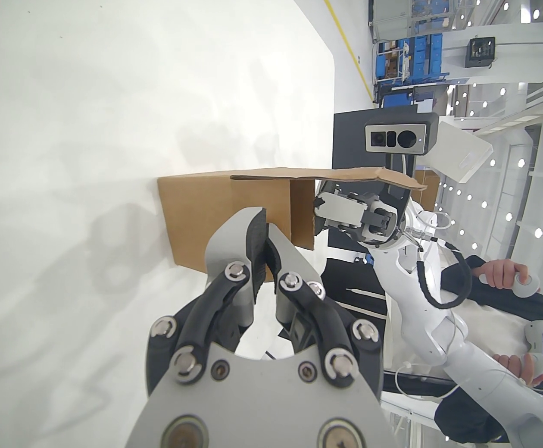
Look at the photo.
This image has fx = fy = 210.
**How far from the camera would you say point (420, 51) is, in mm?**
roughly 5125 millimetres

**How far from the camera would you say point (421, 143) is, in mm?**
roughly 217 millimetres

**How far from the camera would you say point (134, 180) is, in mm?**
roughly 153 millimetres

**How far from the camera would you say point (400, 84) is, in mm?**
roughly 5644 millimetres

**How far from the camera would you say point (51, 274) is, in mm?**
roughly 115 millimetres

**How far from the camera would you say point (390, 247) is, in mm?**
roughly 312 millimetres

